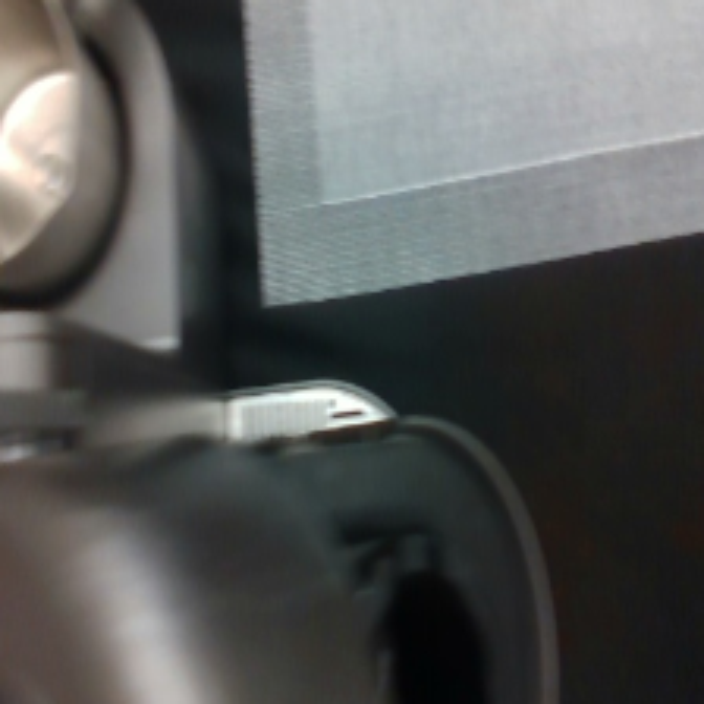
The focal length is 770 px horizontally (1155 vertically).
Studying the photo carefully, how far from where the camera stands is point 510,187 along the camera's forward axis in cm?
49.6

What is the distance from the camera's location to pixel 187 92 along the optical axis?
0.503 metres

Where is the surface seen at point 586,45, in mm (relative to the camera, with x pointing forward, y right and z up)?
(501, 143, 132)

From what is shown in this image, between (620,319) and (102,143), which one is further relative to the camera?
(620,319)

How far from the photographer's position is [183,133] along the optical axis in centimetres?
39.4

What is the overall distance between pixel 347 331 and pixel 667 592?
0.737ft

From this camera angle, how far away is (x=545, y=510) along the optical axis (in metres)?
0.483

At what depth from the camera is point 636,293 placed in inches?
19.29

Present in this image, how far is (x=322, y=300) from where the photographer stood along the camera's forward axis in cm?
49.3

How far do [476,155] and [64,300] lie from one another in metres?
0.261

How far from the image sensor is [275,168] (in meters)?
0.500

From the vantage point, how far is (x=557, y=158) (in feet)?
1.629

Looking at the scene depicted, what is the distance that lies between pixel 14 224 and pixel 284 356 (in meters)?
0.162

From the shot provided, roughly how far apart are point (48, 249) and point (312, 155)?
20.5 centimetres

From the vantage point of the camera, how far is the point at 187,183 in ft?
1.299

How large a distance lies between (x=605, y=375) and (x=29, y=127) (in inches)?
13.62

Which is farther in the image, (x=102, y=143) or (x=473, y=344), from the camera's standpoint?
(x=473, y=344)

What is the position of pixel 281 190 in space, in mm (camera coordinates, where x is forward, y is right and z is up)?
(499, -53, 70)

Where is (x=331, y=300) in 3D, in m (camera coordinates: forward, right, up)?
(0.493, -0.020, 0.022)

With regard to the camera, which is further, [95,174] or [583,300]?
[583,300]

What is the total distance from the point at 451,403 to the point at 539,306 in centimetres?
7.0
